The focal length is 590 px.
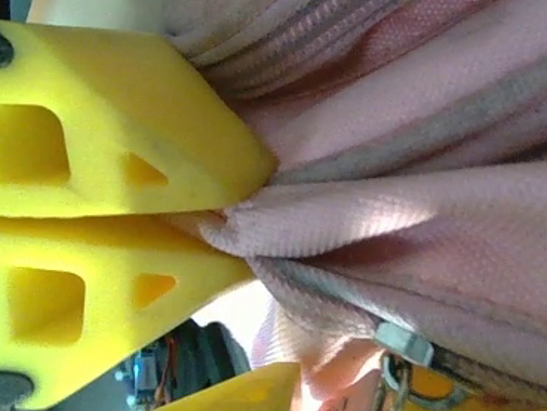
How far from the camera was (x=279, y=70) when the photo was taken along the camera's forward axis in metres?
0.10

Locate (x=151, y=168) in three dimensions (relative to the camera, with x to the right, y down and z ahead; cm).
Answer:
(-1.6, -0.5, 8.2)

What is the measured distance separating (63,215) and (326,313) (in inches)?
1.49

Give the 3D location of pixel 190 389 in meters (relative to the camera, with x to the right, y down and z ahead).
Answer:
(-0.055, 0.124, 0.407)

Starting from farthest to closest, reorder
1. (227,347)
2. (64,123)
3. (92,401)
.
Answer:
(92,401) > (227,347) > (64,123)

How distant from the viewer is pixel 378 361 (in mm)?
96

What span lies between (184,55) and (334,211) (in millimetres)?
43

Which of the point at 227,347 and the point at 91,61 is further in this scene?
the point at 227,347

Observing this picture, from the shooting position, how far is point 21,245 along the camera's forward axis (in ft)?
0.27

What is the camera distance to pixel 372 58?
90 millimetres

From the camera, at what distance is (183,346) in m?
0.42

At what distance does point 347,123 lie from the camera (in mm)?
86

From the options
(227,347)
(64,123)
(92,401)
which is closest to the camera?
(64,123)

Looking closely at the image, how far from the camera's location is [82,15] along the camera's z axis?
1.990 ft

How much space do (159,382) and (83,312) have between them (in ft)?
1.22

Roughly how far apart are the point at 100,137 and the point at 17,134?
0.51 inches

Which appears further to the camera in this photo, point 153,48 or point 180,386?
point 180,386

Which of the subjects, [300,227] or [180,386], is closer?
[300,227]

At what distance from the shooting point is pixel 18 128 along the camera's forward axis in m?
0.08

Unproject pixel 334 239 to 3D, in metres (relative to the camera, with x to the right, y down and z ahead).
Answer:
(0.008, 0.004, 0.077)

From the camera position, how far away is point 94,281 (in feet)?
0.27

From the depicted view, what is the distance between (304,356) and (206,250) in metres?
0.03
